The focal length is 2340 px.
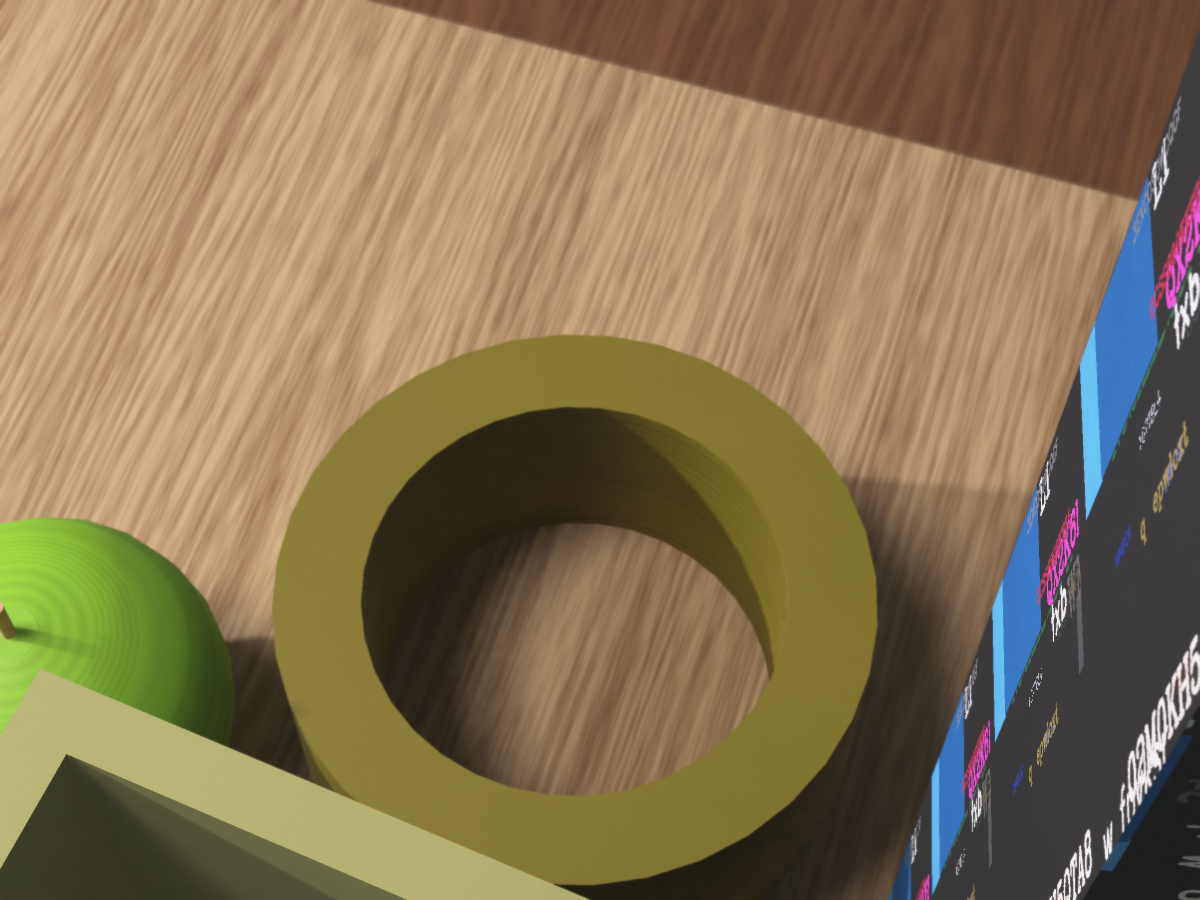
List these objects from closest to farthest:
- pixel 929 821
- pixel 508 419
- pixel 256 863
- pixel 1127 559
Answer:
pixel 1127 559, pixel 256 863, pixel 929 821, pixel 508 419

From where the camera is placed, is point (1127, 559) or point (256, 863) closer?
point (1127, 559)

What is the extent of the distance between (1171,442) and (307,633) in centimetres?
22.6

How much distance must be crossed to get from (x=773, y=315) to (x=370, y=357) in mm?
86

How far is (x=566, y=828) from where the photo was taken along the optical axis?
1.296 ft

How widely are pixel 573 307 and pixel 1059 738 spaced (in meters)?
0.252

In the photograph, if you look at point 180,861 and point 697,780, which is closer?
point 180,861

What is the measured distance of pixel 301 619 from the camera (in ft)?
1.356

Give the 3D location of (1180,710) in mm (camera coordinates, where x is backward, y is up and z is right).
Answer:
(-204, -23, 51)

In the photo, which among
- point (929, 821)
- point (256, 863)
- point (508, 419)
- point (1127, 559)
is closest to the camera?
point (1127, 559)

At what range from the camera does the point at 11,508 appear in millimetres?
478

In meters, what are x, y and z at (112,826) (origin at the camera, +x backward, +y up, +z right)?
(-0.292, -0.047, -0.061)

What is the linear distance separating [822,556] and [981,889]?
0.111 m

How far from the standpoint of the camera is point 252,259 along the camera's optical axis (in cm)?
50.7

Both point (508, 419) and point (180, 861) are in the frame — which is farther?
point (508, 419)

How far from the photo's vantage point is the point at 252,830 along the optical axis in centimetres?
26.7

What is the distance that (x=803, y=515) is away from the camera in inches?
16.67

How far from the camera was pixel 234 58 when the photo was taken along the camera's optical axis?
1.747 feet

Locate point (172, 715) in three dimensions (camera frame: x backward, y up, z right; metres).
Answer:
(-0.404, -0.046, -0.074)

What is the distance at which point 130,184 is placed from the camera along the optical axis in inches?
20.31

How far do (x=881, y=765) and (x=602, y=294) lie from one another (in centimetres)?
12.0

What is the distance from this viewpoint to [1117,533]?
0.776ft

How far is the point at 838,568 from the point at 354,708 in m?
0.089
